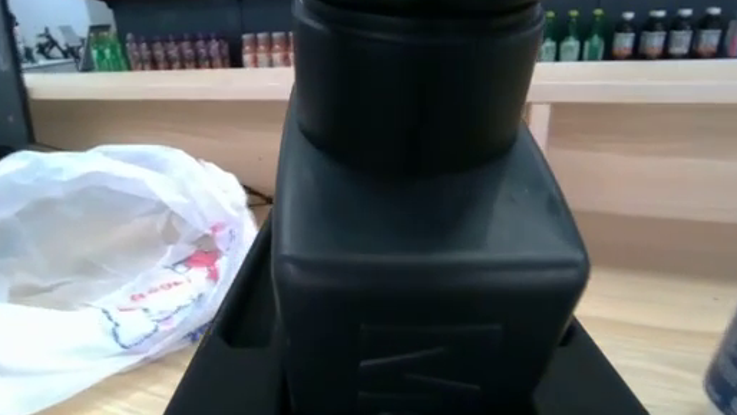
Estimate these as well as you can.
point (710, 250) camera depth	50.9 cm
point (617, 269) distance from point (710, 250)	11.2 cm
point (116, 237) depth estimate	56.9 cm
distance camera to point (538, 322)	5.8 cm
distance from camera to point (324, 402)	6.5 cm
